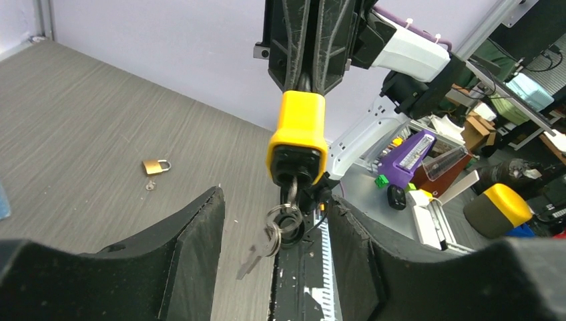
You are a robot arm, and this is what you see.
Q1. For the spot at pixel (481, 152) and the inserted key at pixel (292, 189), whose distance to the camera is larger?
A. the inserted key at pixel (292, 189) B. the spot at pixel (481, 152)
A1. B.

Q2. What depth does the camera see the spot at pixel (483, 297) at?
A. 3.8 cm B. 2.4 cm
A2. A.

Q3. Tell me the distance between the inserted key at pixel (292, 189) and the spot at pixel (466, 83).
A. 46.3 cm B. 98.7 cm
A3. B.

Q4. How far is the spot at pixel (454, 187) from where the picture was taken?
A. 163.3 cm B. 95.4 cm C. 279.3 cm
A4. B.

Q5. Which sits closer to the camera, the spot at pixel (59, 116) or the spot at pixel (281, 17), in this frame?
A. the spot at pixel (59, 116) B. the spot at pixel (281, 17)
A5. B.

